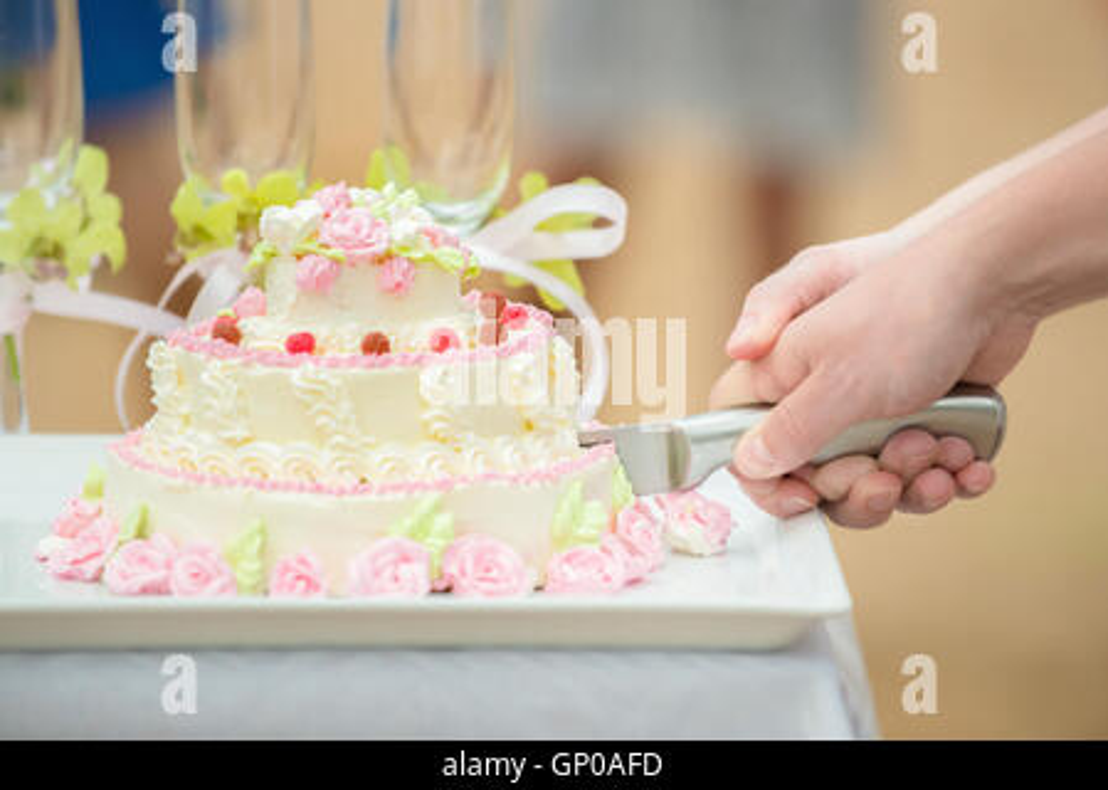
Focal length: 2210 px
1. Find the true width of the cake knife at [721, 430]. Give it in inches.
1.1 in.
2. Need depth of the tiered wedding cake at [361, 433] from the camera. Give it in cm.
79.3 cm.
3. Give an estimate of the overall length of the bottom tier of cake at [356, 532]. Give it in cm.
21.6 cm.
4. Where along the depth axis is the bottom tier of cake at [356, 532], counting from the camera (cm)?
77.1 cm.
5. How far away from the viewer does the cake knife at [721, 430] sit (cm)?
84.1 cm.
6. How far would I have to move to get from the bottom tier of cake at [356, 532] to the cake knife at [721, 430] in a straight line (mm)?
154 mm.
